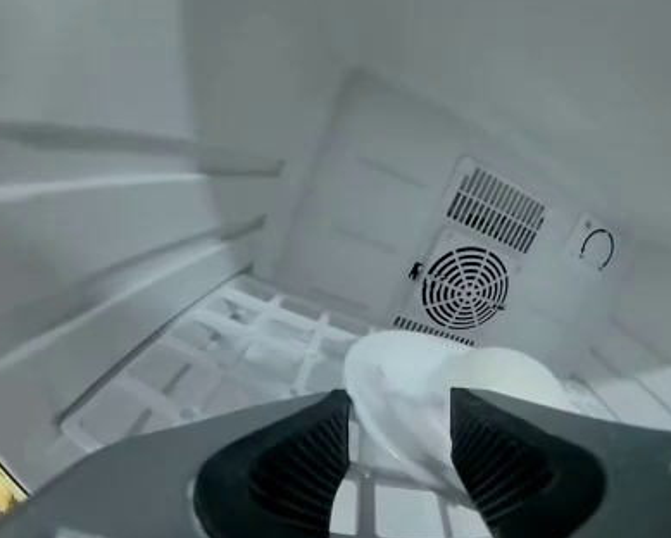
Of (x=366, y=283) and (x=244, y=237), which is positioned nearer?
(x=244, y=237)

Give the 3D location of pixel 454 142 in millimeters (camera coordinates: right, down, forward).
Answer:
(90, -103, 179)

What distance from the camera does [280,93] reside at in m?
0.126

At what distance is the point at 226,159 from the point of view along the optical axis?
0.118 m

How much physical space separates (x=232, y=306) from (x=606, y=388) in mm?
338

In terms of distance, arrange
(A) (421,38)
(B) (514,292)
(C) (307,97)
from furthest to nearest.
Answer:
(B) (514,292) → (C) (307,97) → (A) (421,38)

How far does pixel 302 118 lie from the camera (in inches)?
6.59

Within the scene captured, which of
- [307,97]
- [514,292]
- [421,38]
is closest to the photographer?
[421,38]

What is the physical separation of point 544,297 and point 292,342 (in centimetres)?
23.5

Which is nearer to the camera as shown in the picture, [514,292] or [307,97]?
[307,97]

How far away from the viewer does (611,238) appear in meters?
0.167

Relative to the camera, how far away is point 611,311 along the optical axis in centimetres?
17.5

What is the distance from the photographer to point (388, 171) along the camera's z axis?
197 millimetres

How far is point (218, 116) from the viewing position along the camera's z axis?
0.096 m

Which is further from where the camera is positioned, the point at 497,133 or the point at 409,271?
the point at 409,271

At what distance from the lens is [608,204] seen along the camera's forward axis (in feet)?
0.486

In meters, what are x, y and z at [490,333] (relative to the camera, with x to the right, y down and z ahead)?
(0.151, 0.067, 0.224)

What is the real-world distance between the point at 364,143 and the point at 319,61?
72 mm

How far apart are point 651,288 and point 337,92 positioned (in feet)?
1.125

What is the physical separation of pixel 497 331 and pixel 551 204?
0.137 meters

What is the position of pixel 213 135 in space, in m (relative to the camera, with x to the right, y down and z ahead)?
(-0.052, -0.053, 0.100)

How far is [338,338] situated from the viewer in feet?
0.544

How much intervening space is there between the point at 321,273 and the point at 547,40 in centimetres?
22.0
